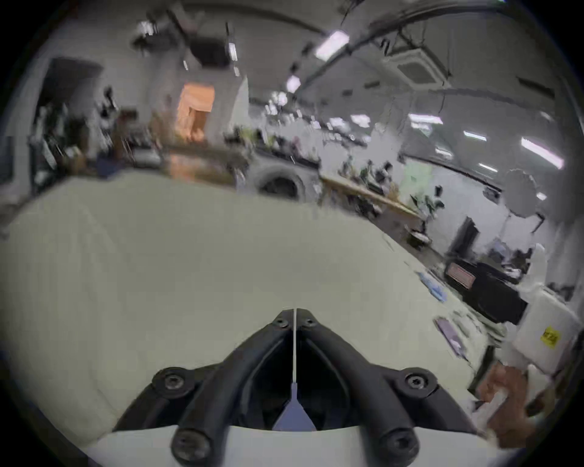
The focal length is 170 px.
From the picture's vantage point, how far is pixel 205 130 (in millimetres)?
4661

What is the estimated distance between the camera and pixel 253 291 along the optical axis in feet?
1.087

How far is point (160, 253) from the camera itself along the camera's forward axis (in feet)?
1.027

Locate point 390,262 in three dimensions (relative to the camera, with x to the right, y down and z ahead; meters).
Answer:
(0.430, 0.126, 0.678)

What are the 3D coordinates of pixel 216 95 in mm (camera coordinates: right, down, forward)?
(-2465, -4516, 4126)

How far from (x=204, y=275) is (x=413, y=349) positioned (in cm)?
50.4

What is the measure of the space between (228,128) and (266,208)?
5775 mm

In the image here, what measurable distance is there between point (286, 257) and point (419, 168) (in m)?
5.505

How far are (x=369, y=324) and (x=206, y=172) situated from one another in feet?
5.970

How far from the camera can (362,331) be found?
1.026 feet

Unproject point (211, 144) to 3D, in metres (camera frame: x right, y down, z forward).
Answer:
(-0.690, -0.761, 1.251)

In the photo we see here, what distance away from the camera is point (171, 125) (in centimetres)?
100.9

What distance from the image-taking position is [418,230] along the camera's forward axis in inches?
136.83

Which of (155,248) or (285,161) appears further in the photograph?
(285,161)

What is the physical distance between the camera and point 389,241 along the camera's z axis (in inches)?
38.03

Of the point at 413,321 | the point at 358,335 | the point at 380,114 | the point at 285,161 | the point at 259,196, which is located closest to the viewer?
the point at 358,335

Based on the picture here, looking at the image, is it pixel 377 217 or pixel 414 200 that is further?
pixel 377 217

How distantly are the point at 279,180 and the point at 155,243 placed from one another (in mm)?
1190

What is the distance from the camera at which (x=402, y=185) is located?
4.442 metres

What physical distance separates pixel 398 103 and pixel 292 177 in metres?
6.959

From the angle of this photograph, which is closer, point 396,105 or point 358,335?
point 358,335

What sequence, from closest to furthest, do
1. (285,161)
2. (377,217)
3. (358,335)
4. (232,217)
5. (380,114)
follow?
(358,335)
(232,217)
(285,161)
(377,217)
(380,114)

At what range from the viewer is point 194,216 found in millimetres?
497
